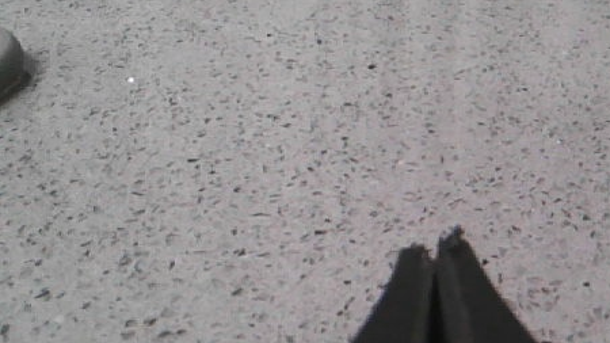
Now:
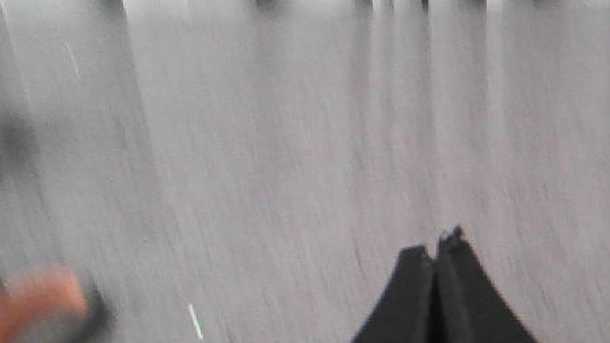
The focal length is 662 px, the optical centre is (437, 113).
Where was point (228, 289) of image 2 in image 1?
[174, 61]
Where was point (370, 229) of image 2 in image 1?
[335, 13]
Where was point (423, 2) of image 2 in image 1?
out of view
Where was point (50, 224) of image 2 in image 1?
out of view
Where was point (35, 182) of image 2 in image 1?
out of view
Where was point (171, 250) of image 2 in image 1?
[108, 18]
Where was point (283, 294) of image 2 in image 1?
[237, 70]
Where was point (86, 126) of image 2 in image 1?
out of view
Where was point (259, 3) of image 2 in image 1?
out of view
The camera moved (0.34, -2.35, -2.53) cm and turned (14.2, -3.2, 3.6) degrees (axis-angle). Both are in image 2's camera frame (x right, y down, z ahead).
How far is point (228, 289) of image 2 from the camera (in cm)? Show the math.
In image 1: (174, 61)
Lens distortion: small
Without the rotation = (174, 61) rotated by (-14.2, 3.2, -3.6) degrees = (215, 241)
Shift in y = 241 - 289 = -48 px
Pixels from centre = 241 - 113 = 128 px
Depth = (focal length · move down - pixels from centre · move ahead) / shift = (662 · (-2.35) - 128 · (-2.53)) / (-48) = (-1555.7 - (-323.84)) / (-48) = -1231.86 / (-48) = 25.7 cm
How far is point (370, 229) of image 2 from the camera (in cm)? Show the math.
In image 1: (335, 13)
Lens distortion: small
Without the rotation = (335, 13) rotated by (-14.2, 3.2, -3.6) degrees = (372, 183)
Shift in y = 183 - 229 = -46 px
Pixels from centre = 183 - 113 = 70 px
Depth = (focal length · move down - pixels from centre · move ahead) / shift = (662 · (-2.35) - 70 · (-2.53)) / (-46) = (-1555.7 - (-177.1)) / (-46) = -1378.6 / (-46) = 30.0 cm
